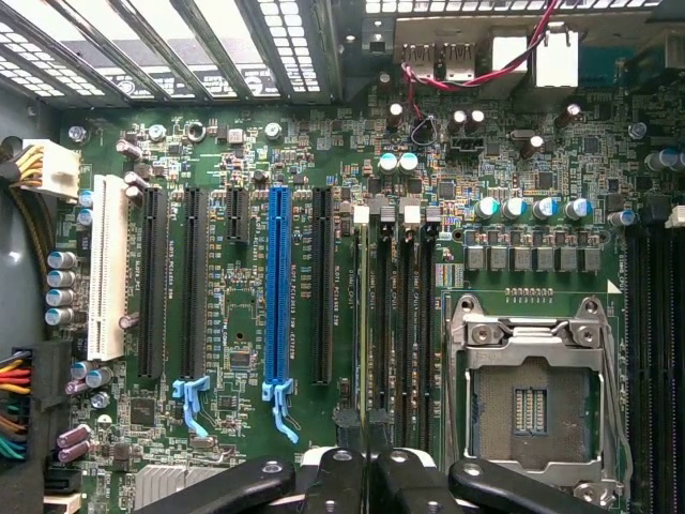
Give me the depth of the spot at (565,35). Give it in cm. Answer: Estimated at 16.9 cm.
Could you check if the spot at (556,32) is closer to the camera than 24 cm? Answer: Yes
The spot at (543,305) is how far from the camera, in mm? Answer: It's about 194 mm away.
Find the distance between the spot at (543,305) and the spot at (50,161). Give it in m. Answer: Close to 0.236 m.
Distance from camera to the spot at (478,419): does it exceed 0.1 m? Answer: Yes
